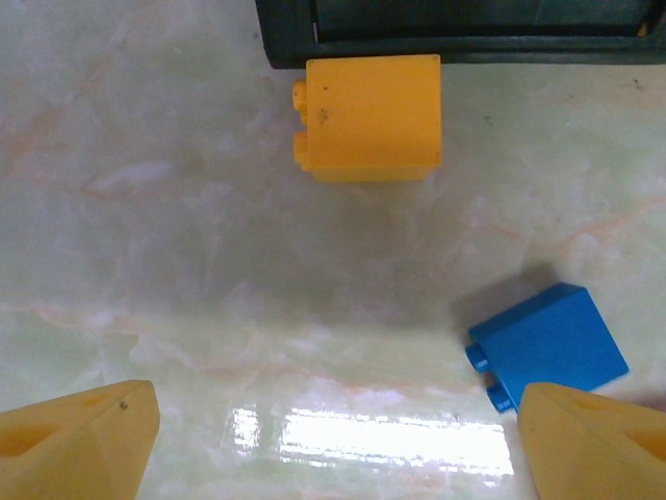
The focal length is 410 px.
If the frame were rotated by two half-turns, where would the blue brick at column 554, row 338 sit relative to the yellow brick at column 370, row 109, left or right?
right
Should I advise someone starting from the blue brick at column 554, row 338 to search to the right in the image for the yellow brick at column 370, row 109?
no
